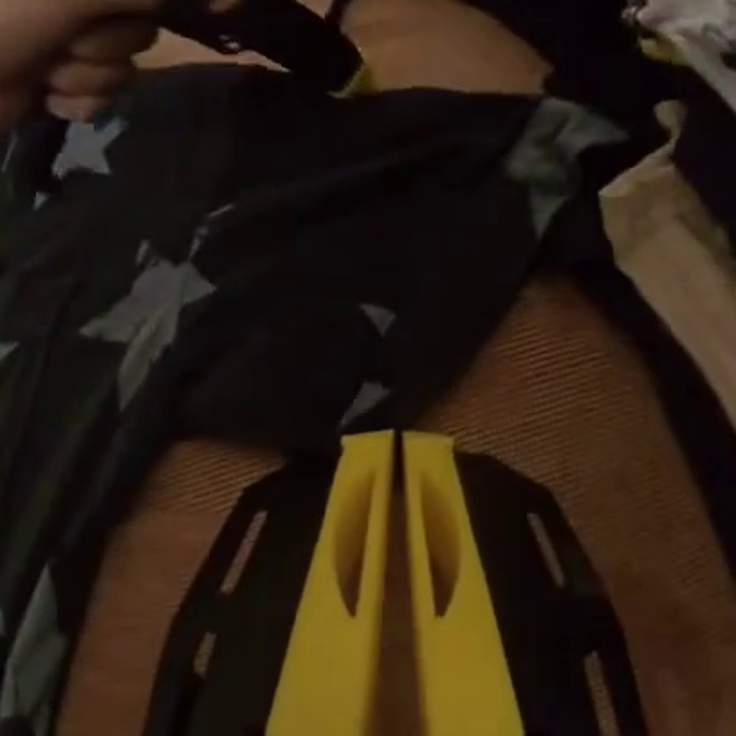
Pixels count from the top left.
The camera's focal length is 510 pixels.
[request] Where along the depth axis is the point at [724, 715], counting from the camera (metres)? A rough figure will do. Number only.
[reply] 0.16
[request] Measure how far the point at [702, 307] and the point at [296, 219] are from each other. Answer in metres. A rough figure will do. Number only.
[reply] 0.23
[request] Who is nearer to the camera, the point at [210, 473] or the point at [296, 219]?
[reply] point at [210, 473]
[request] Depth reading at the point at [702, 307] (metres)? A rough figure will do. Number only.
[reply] 0.22
